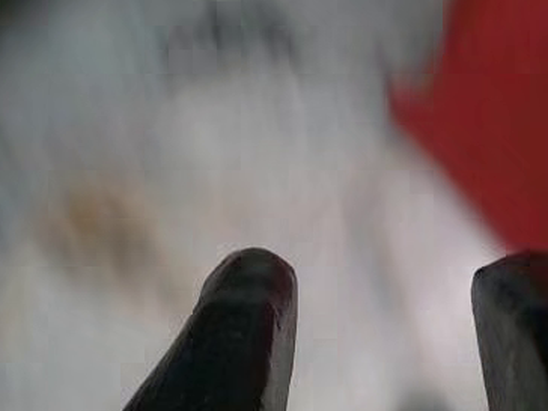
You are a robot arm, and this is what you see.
<question>Point 143,237 or point 530,306: which one is farther away from the camera?</question>
<answer>point 143,237</answer>
<question>Tell me the distance between point 119,142 and point 288,280.</question>
<answer>approximately 71.0 cm</answer>
<question>Determine whether point 288,280 is positioned farther from the camera than point 313,95.</question>
<answer>no</answer>
<question>In the actual world, point 521,125 is how far from point 530,306?</question>
<answer>approximately 45.3 cm</answer>
<question>Could you check which is nearer to the camera, point 521,125 or point 158,157?</question>
<answer>point 521,125</answer>
<question>How far back from the lens is point 119,142?</question>
<answer>approximately 77.2 cm</answer>
<question>need distance point 313,95 to point 143,237</question>
<answer>approximately 24.9 cm</answer>
